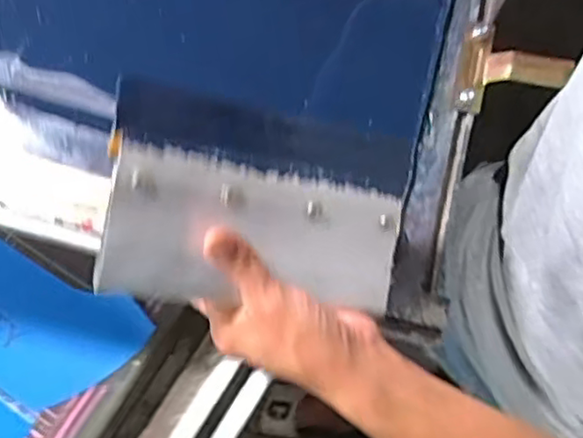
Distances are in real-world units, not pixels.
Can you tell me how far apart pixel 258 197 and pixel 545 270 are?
0.716 ft

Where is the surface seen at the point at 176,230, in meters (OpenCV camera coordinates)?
(-0.069, 0.007, 0.391)

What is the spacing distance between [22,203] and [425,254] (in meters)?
0.318

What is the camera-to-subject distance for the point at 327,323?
1.297 ft

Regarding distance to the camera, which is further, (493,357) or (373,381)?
(493,357)

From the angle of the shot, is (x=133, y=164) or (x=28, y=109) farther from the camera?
(x=28, y=109)

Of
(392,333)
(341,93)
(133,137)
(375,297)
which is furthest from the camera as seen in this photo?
(341,93)

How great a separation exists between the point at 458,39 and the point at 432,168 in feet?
0.393

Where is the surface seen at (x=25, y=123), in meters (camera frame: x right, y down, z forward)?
(-0.223, -0.080, 0.538)

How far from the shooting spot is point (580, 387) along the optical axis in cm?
51.3

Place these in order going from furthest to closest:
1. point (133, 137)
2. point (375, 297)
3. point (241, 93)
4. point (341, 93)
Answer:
point (241, 93) → point (341, 93) → point (375, 297) → point (133, 137)

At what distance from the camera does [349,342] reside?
0.400 metres

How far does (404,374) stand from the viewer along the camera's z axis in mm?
408

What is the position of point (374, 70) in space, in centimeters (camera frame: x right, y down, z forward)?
(7.0, -12.8, 57.3)

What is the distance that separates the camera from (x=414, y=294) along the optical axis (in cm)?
50.5

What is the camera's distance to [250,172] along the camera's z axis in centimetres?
40.5

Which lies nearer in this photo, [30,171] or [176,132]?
[176,132]

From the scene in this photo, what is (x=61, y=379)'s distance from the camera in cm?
65.7

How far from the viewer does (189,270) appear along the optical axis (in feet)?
1.305

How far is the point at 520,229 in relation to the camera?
517 mm

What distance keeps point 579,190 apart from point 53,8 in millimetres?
440

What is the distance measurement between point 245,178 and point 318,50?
268 millimetres

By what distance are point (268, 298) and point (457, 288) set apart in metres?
0.361
